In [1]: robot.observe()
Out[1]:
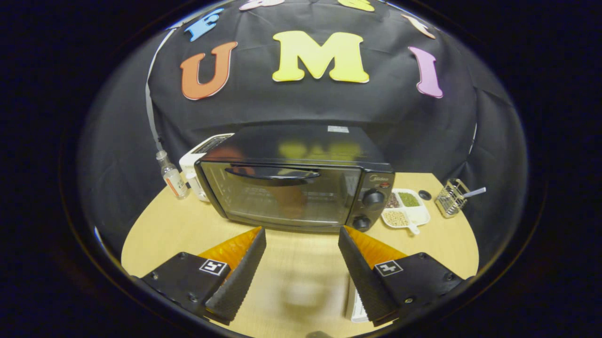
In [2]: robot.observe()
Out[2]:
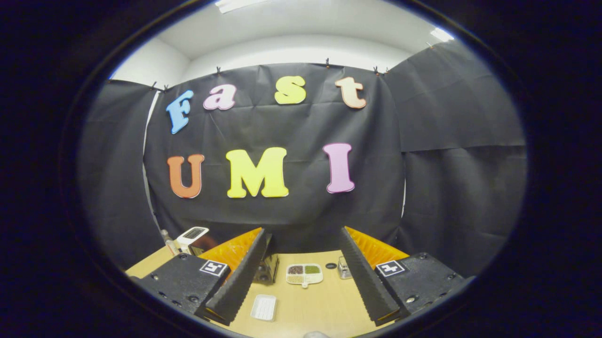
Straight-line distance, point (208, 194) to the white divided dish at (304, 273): 0.706 m.
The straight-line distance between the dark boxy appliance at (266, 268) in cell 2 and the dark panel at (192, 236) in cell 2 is 0.436 m.
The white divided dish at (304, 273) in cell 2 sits 0.530 m from the camera.
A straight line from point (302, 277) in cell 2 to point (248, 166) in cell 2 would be 0.692 m long.
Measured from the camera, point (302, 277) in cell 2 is 0.503 m away.
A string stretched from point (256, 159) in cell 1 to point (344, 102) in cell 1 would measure 0.428 m.
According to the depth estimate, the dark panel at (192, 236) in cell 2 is 0.551 m from the camera.
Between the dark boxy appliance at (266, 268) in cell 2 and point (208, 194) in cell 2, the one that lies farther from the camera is point (208, 194) in cell 2.
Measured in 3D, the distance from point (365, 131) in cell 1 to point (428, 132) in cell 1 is 0.323 m.
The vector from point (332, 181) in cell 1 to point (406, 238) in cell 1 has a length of 0.263 m.
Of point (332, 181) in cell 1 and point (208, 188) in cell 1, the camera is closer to point (332, 181) in cell 1.
